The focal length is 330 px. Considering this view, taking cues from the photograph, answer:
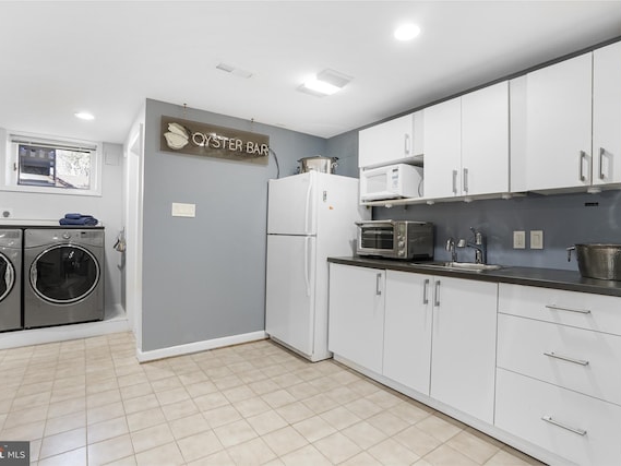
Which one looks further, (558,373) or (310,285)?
(310,285)

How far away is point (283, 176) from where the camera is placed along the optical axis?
12.0 feet

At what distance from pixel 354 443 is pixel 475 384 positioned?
778 millimetres

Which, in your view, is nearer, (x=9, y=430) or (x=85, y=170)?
(x=9, y=430)

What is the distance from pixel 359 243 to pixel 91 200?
3.65 metres

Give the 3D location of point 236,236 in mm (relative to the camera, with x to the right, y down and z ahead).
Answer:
(-763, 34, 3367)

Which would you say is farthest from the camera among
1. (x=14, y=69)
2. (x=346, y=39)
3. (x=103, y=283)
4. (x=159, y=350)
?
(x=103, y=283)

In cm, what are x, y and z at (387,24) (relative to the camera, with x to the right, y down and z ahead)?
(43, -116, 185)

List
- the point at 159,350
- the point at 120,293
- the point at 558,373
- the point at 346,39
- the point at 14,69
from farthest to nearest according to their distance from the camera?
the point at 120,293 → the point at 159,350 → the point at 14,69 → the point at 346,39 → the point at 558,373

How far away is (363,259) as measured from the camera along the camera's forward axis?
293 cm

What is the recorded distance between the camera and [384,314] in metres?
2.48

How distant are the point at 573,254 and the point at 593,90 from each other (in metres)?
0.95

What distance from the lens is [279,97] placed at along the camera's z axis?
2.86m

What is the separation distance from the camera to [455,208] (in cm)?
272

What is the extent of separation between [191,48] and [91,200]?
3185 millimetres

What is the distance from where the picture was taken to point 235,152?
3330 millimetres

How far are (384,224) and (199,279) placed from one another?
1.81 metres

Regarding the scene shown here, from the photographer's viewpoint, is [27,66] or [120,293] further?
[120,293]

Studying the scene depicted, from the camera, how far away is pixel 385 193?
2881 millimetres

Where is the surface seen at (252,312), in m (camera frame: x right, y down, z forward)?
(-0.62, 0.85, 3.49)

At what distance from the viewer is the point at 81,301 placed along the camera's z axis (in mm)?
3687

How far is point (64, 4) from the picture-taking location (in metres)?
1.68

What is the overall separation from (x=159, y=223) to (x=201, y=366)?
1315 mm
